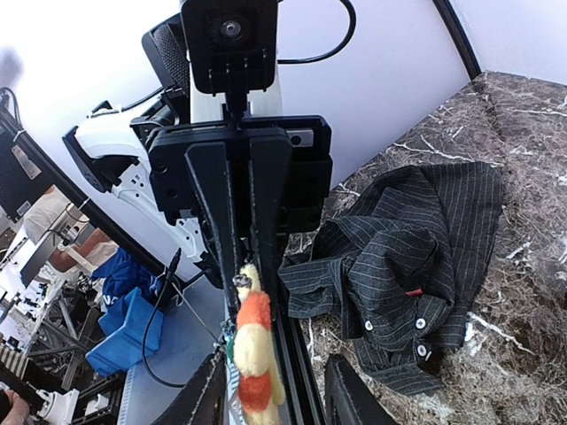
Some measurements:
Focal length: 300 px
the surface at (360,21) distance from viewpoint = 57.3 centimeters
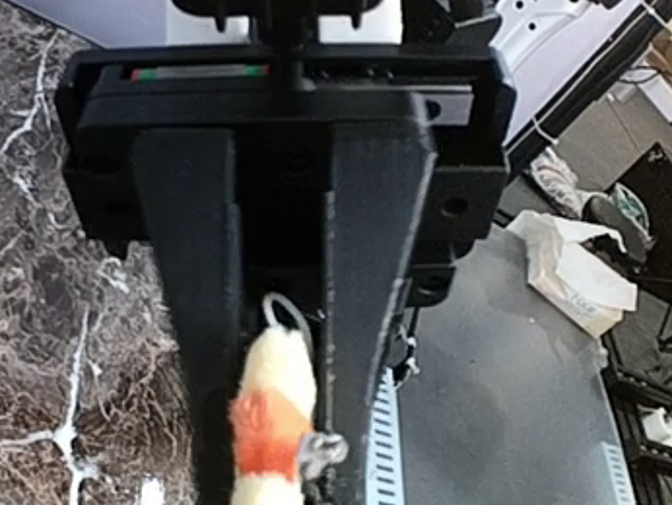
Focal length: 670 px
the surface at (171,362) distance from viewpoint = 46.9 centimeters
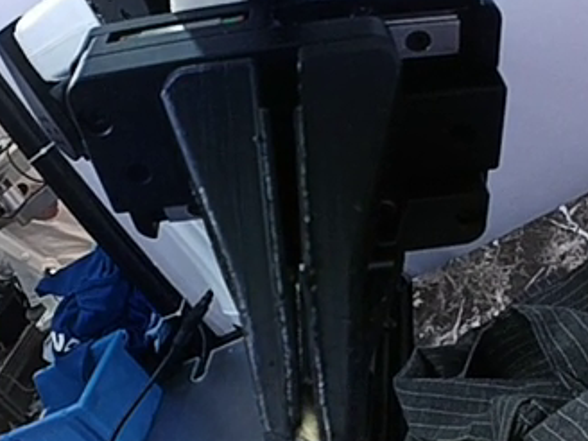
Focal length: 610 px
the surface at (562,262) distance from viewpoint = 56.0 centimeters
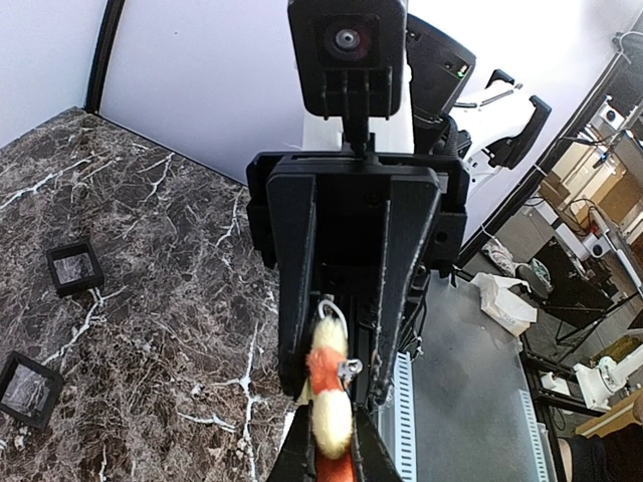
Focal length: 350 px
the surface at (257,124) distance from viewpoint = 69.7 centimeters
